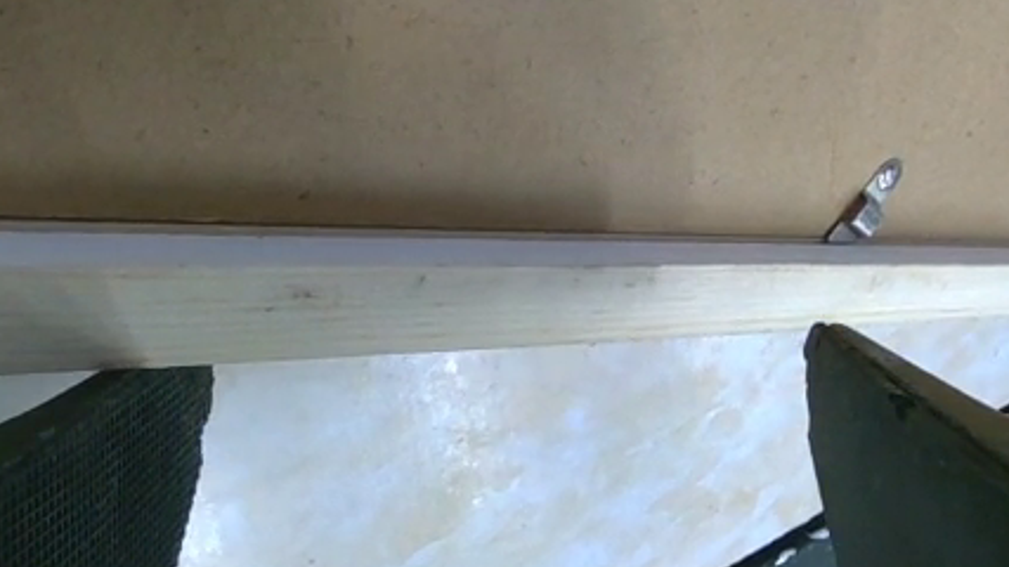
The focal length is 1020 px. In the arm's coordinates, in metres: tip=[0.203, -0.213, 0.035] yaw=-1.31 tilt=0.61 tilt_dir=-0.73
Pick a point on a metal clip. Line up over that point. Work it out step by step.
Metal clip: at (861, 220)
Going straight down, the gripper lands at: (480, 324)
Gap right in the picture ≈ 0.091 m
Gap up in the picture ≈ -0.013 m, after correcting for the viewing angle (in raw pixels, the point is above the landing spot)
Picture right, in the arm's axes = (cos(yaw), sin(yaw)) = (cos(-1.31), sin(-1.31)) = (0.258, -0.966)
Picture up, in the arm's axes = (-sin(yaw), cos(yaw)) = (0.966, 0.258)
Move = gap right · picture right + gap up · picture up = 0.091 · (0.258, -0.966) + (-0.013) · (0.966, 0.258) = (0.011, -0.091) m
Target = tip + move = (0.203, -0.213) + (0.011, -0.091) = (0.214, -0.304) m
Distance to move = √(0.011² + (-0.091)²) = 0.092 m
Lined up before the move (within 0.02 m)? 0.092 ≥ 0.02, so no
